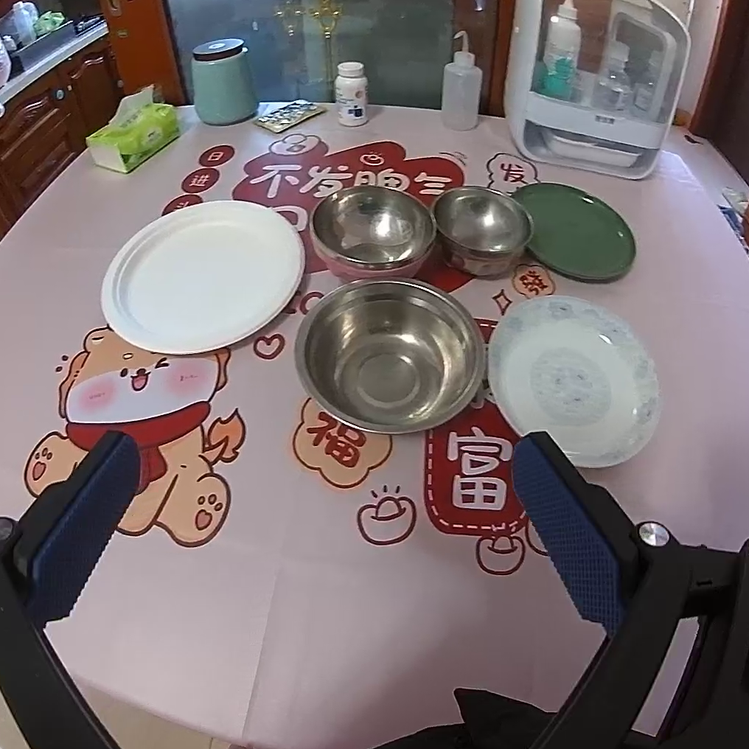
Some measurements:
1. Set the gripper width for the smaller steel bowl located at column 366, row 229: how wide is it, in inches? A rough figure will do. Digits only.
5
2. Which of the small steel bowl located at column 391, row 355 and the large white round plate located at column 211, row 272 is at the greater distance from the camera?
large white round plate
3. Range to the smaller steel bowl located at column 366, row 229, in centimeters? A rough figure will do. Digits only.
46
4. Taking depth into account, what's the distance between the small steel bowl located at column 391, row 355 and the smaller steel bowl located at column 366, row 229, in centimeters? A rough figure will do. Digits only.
14
